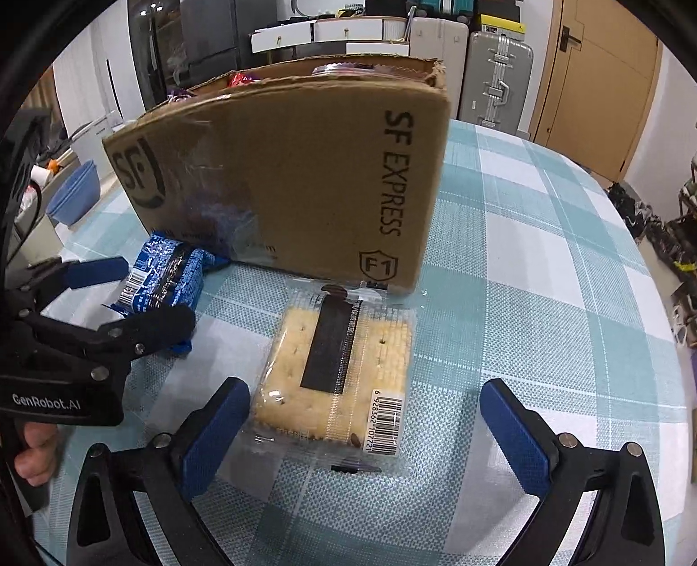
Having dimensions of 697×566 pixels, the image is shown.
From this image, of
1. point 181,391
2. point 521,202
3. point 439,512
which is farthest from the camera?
point 521,202

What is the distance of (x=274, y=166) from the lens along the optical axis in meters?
0.11

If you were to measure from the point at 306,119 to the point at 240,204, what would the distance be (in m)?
0.06

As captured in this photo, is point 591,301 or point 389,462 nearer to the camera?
point 389,462

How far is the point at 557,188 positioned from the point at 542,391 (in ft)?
0.90

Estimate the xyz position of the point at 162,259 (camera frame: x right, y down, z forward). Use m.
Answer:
(-0.123, -0.018, 0.153)

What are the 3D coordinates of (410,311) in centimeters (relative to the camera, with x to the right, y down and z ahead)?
(3.4, 1.6, 15.1)

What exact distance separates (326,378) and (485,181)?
0.831 ft

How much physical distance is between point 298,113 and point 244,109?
2.5 cm

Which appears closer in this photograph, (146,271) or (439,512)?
(439,512)

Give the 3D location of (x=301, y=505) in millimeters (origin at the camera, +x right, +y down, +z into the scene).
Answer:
(-22, 96, 90)

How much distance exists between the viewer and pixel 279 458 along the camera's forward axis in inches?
4.11

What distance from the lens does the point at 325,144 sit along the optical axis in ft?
0.32

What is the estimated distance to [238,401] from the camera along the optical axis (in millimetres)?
99

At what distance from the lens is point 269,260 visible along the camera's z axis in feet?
0.54

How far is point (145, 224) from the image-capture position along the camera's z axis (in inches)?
7.05

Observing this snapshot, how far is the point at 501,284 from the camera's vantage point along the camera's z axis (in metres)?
0.16

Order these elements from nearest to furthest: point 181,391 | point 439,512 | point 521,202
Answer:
1. point 439,512
2. point 181,391
3. point 521,202

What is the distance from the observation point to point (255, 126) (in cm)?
9.7

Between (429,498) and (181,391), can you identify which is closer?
(429,498)

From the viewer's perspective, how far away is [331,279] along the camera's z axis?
0.529 feet

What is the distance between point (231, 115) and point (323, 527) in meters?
0.18

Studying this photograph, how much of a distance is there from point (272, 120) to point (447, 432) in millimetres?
155
